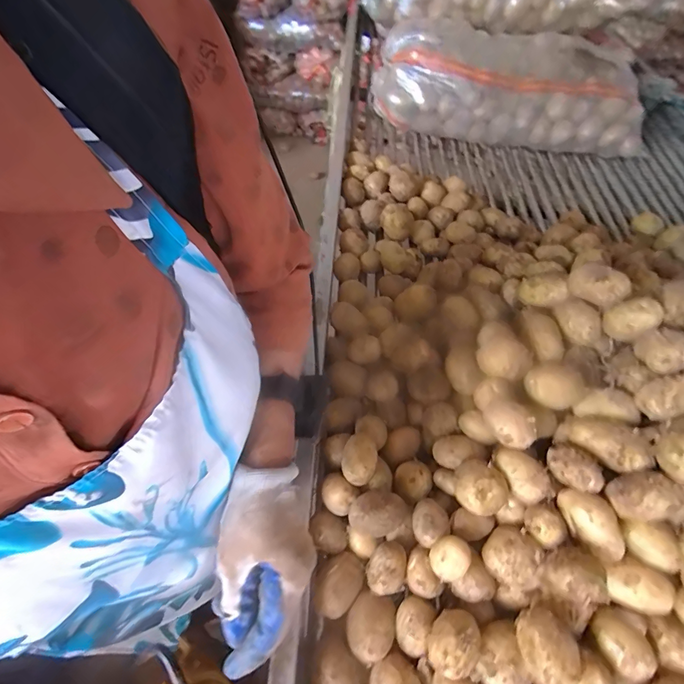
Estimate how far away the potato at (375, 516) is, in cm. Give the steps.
Edge pixels: (348, 513), (410, 513)
Real size ≈ 7.3 cm
Apparent size = 410 − 348 = 62 px
Focal length ≈ 380 px
Depth = focal length × real size ÷ apparent size = 380 × 7.3 ÷ 62 = 44.7 cm
